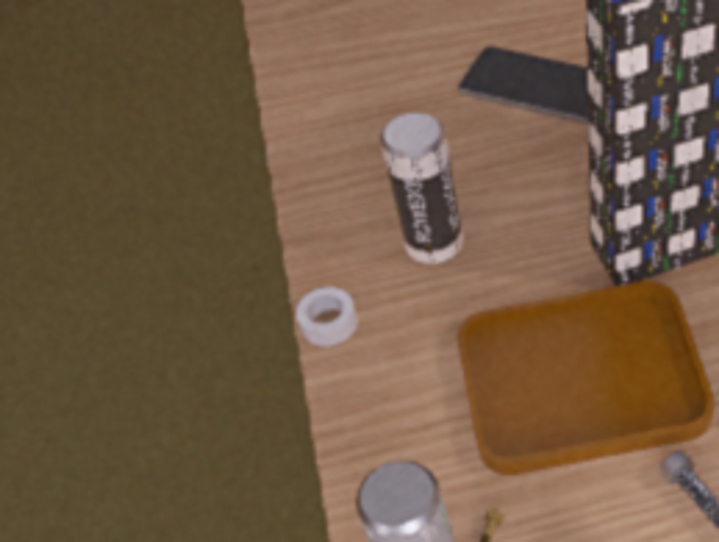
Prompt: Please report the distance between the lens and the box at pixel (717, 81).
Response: Roughly 73.0 cm.

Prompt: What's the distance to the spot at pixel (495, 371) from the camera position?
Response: Roughly 83.5 cm.

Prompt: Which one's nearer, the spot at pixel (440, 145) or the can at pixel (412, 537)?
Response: The can at pixel (412, 537).

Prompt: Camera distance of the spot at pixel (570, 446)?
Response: Roughly 75.8 cm.

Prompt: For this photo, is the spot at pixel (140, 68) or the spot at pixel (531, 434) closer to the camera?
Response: The spot at pixel (531, 434).

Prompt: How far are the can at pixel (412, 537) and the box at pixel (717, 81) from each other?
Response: Roughly 39.4 cm.

